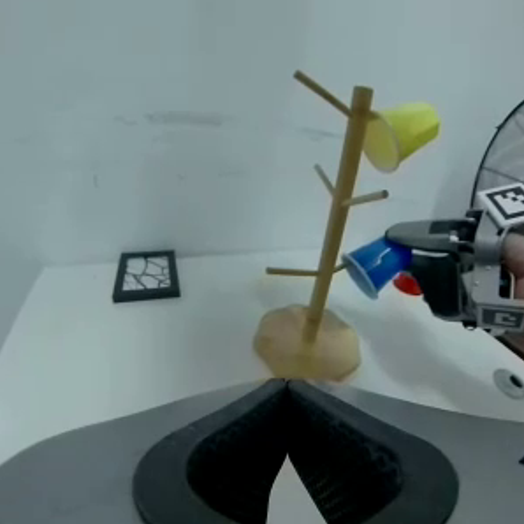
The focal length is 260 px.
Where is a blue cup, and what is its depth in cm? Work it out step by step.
Pixel: (371, 266)
Edges: (364, 246), (392, 277)
Size in the image = √((392 − 364)² + (277 − 246)²) = 42 px
Real size ≈ 5.2 cm
Depth = focal length × real size ÷ size in the image = 260 × 5.2 ÷ 42 = 32.2 cm
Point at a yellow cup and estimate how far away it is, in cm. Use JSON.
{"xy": [400, 131], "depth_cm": 24.5}
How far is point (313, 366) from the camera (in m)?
0.338
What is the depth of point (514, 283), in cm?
22.0
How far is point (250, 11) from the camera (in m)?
0.397
